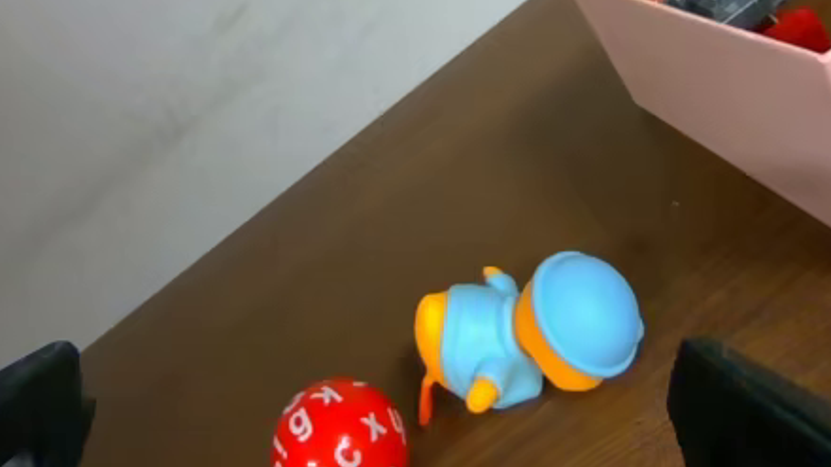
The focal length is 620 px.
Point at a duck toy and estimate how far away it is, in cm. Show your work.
Position in the image: (537, 333)
Edges: (420, 353), (637, 308)
Size in pixels = sqrt((637 - 420)^2 + (353 - 308)^2) = 222 px
True size: about 10.1 cm
Distance from the camera = focal length * true size / size in pixels = 620 * 10.1 / 222 = 28.2 cm
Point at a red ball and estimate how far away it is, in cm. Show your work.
Position in the image: (342, 439)
Edges: (274, 435), (407, 435)
Size in pixels = 407 - 274 = 133 px
True size: about 6.0 cm
Distance from the camera = focal length * true size / size in pixels = 620 * 6.0 / 133 = 28.0 cm
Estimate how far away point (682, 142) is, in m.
0.343
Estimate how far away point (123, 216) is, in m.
0.639
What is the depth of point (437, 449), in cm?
29.8
